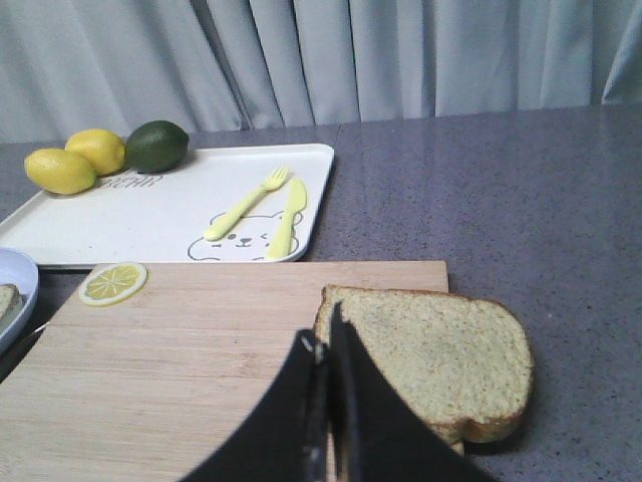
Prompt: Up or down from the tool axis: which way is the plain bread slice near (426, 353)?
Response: Down.

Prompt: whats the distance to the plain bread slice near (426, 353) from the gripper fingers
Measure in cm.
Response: 22.0cm.

